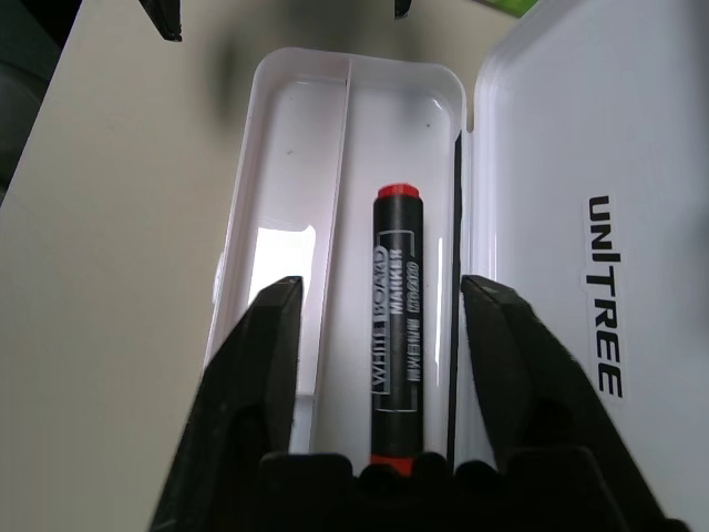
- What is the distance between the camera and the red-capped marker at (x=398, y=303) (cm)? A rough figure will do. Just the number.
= 15
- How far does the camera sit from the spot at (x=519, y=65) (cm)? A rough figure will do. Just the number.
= 15
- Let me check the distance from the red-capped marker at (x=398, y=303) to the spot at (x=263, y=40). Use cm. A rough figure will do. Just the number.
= 13
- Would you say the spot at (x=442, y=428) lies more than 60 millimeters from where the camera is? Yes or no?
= yes
